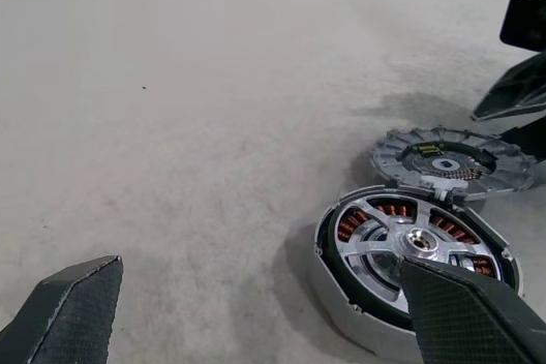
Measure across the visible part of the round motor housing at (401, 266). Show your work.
Real size ≈ 8.7 cm
Endpoints: (330, 316), (476, 214)
Size in the image = √((476 − 330)² + (316 − 214)²) = 178 px
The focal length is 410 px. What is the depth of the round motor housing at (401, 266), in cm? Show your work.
Depth = focal length × real size ÷ size in the image = 410 × 8.7 ÷ 178 = 20.0 cm
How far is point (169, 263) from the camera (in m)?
0.226
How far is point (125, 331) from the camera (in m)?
0.199
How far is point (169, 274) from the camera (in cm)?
22.1
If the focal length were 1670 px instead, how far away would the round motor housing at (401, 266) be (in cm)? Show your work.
Depth = focal length × real size ÷ size in the image = 1670 × 8.7 ÷ 178 = 81.6 cm
